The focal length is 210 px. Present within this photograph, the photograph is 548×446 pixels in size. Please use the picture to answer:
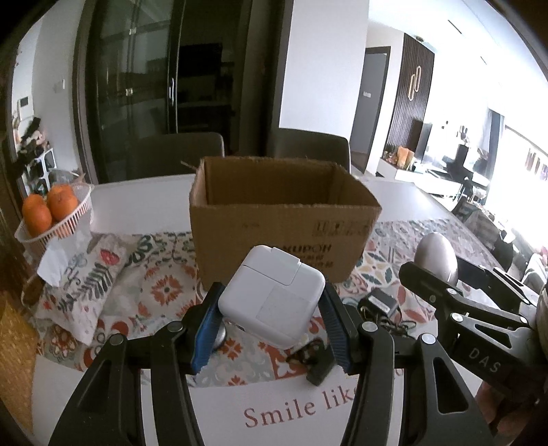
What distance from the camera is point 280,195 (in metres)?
0.370

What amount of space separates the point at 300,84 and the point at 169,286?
1.444m

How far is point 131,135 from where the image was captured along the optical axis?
1204mm

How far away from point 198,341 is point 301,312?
48mm

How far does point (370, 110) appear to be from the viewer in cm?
270.5

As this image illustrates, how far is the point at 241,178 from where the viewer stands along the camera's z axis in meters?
0.337

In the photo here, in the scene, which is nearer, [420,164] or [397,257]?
[397,257]

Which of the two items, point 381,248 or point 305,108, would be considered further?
point 305,108

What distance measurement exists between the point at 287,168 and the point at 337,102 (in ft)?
4.485

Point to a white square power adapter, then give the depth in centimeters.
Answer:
[272,300], 9.5 centimeters

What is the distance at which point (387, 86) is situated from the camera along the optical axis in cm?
202.8

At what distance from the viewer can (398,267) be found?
37.5cm

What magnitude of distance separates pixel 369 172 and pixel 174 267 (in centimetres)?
315.3

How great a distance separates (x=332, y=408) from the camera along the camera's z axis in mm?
177

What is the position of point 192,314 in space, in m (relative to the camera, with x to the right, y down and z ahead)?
(-0.035, 0.036, 0.085)

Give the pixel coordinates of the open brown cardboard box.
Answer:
(284,233)

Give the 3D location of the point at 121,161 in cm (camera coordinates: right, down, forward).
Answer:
(-121.1, -57.7, 130.4)

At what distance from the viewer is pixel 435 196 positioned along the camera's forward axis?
2582 millimetres

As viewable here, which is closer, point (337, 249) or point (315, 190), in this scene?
point (337, 249)
